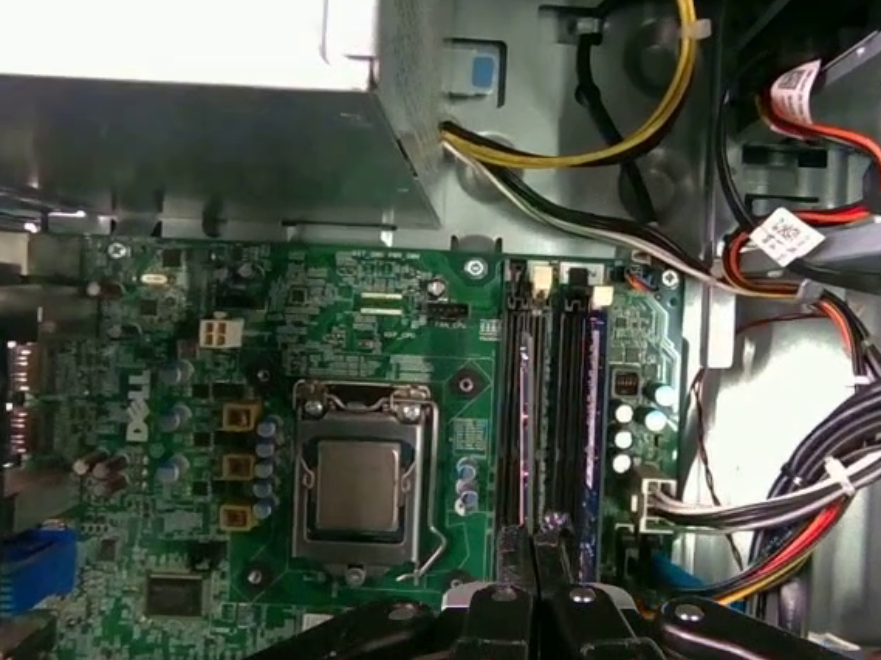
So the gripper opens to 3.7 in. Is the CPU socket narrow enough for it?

Yes.

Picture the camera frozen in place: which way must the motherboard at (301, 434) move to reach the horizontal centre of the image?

Right.

